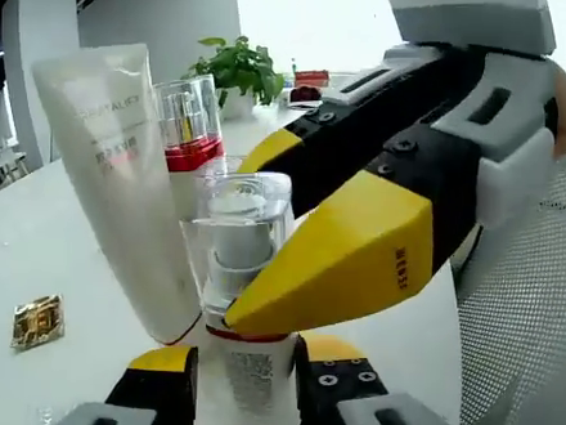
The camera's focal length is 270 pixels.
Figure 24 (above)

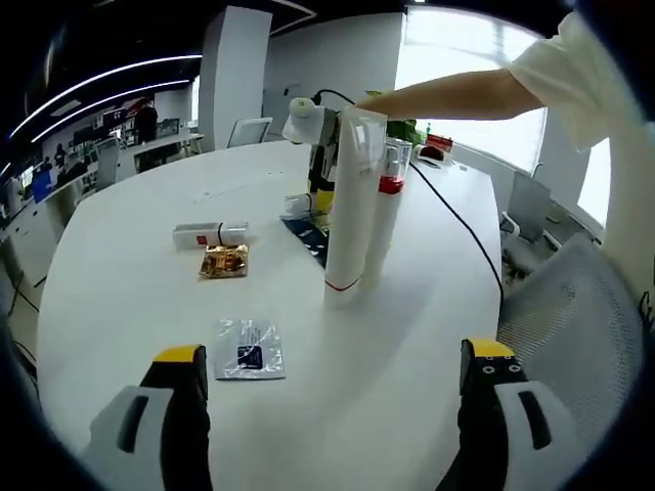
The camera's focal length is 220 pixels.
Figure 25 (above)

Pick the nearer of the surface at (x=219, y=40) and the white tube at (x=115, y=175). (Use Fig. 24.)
The white tube at (x=115, y=175).
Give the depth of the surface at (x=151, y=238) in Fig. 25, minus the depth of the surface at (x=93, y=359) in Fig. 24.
13.6 cm.
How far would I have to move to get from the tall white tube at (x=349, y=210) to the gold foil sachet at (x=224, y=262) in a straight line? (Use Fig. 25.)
19.1 cm.
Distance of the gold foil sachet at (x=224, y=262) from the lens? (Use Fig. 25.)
26.0 cm.
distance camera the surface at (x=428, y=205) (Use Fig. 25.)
51.6 cm.
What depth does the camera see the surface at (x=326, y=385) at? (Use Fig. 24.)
7.0 cm.
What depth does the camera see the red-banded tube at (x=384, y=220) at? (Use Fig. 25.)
20.5 cm.
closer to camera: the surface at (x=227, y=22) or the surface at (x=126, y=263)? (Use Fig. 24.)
The surface at (x=126, y=263).
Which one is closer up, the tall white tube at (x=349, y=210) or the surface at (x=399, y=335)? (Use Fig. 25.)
The tall white tube at (x=349, y=210).
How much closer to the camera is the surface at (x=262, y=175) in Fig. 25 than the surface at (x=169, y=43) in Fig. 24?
161.9 cm.
